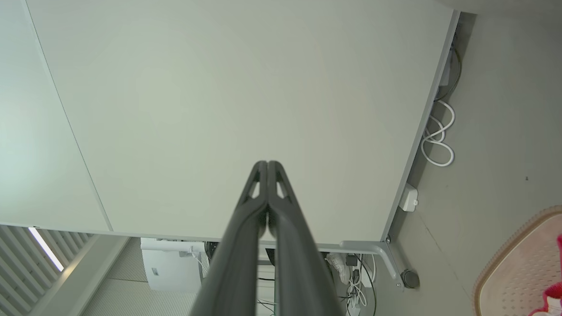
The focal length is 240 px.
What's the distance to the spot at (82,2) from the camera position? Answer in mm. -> About 557 millimeters from the camera.
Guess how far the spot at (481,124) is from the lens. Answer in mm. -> Looks like 607 millimeters.
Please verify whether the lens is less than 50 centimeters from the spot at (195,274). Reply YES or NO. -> NO
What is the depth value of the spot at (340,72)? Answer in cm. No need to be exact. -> The depth is 67 centimeters.
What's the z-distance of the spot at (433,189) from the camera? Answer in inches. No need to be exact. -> Its depth is about 31 inches.
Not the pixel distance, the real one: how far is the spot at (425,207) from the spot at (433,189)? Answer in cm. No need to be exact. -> 8 centimeters or so.
